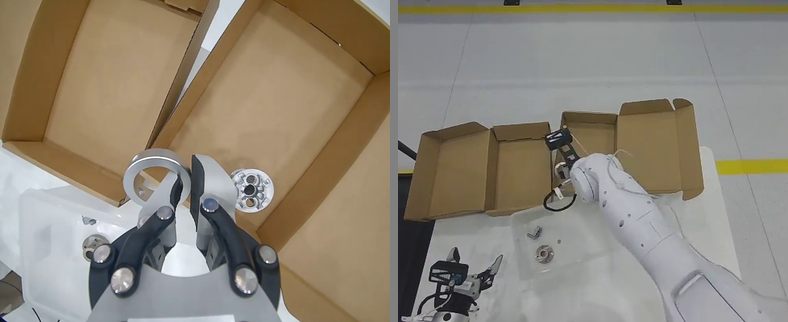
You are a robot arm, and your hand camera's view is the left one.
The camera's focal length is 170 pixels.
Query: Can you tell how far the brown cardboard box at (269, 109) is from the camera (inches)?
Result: About 10.0 inches.
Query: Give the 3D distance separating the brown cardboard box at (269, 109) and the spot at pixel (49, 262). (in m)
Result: About 0.473 metres.
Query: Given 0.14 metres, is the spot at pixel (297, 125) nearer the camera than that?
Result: No.
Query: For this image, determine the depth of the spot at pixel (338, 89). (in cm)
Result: About 24.0 centimetres.
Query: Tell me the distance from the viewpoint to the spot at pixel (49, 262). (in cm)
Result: About 29.3 centimetres.
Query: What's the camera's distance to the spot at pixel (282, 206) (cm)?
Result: About 26.5 centimetres.
